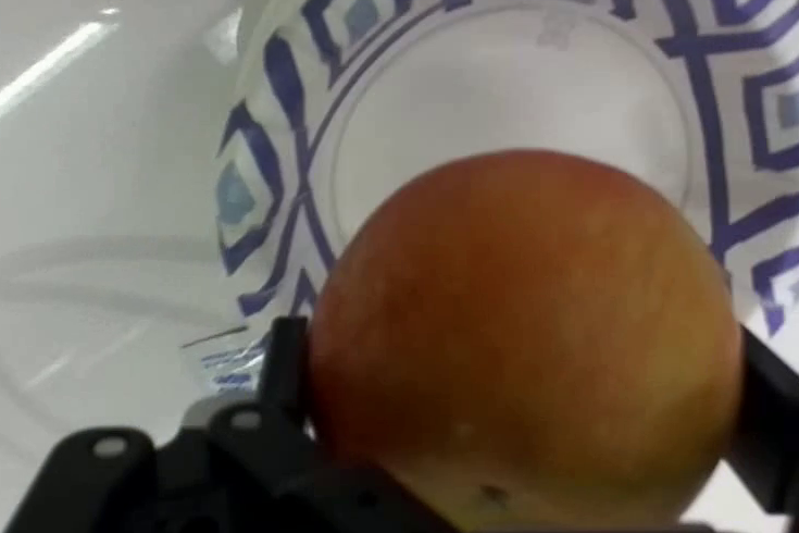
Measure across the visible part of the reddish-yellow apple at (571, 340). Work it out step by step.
Real size ~ 7.1 cm
Opposite edges: (311, 340), (740, 340)
Apparent size = 740 - 311 = 429 px
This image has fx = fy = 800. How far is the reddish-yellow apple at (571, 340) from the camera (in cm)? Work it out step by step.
Distance from the camera = focal length * real size / apparent size = 800 * 7.1 / 429 = 13.2 cm
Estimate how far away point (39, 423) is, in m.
0.27
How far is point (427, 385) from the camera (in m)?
0.12
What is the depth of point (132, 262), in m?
0.24
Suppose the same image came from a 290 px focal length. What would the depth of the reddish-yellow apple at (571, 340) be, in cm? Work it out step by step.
Distance from the camera = focal length * real size / apparent size = 290 * 7.1 / 429 = 4.8 cm
